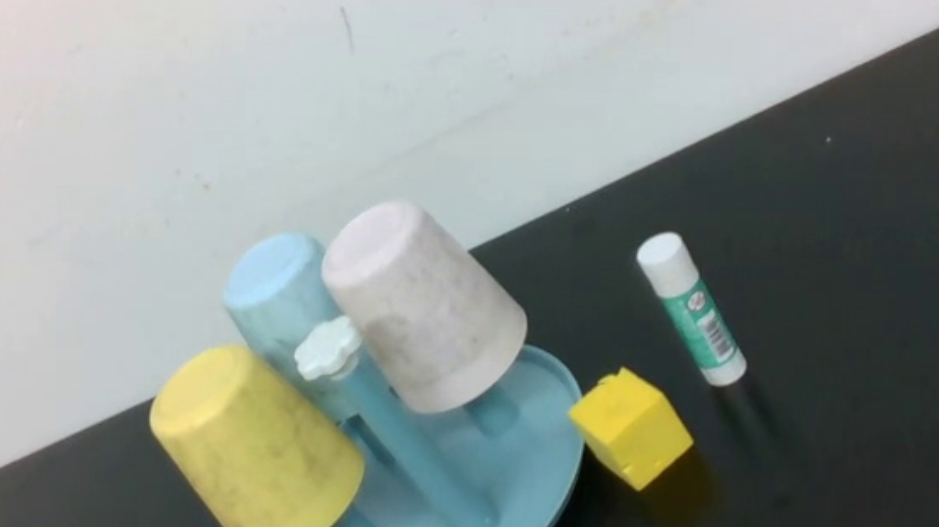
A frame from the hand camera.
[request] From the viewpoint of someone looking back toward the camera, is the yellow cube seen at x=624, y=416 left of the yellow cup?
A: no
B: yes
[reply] B: yes
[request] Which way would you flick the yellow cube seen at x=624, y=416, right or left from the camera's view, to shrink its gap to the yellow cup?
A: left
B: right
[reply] A: left
